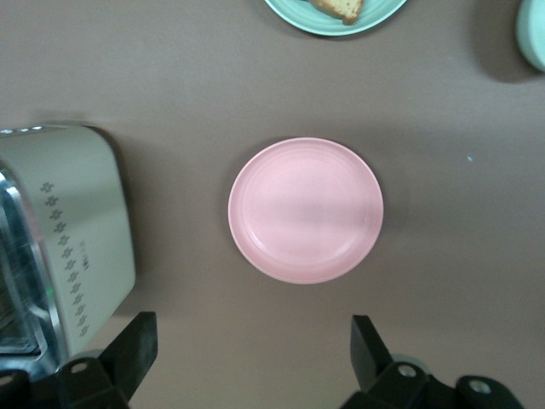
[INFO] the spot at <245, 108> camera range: 40.8 centimetres
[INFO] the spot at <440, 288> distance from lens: 47.5 centimetres
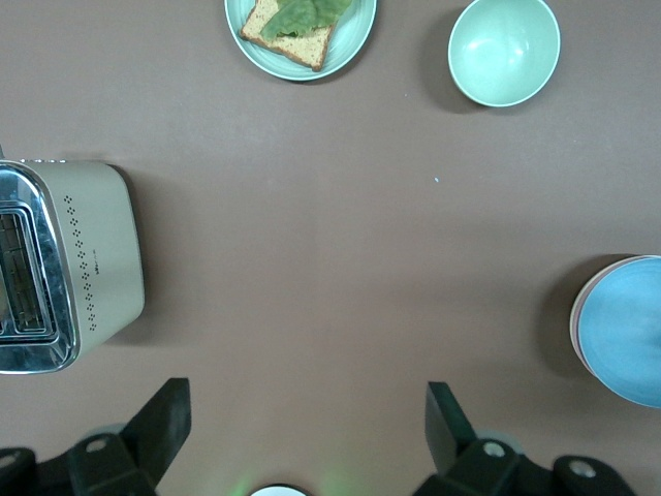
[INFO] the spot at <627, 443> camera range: 64.3 centimetres
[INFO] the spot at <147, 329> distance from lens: 64.6 centimetres
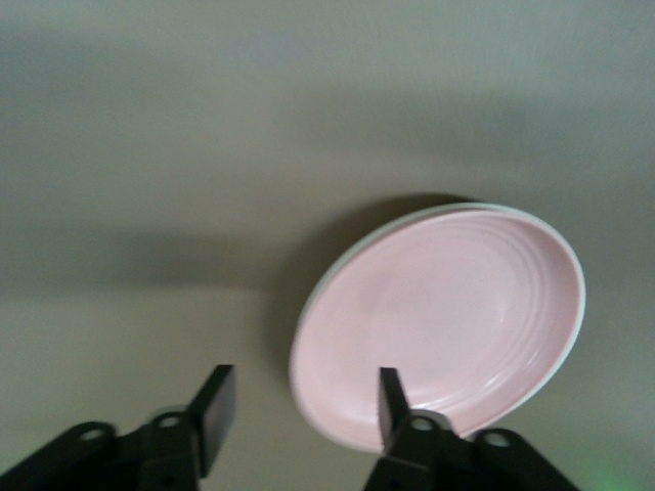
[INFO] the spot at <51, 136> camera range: 20.4 centimetres
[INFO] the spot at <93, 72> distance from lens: 19.3 centimetres
